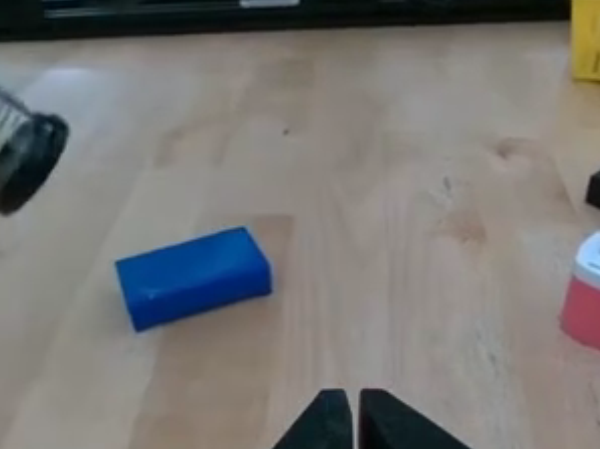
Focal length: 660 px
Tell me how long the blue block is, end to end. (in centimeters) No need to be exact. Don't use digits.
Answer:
Six centimetres
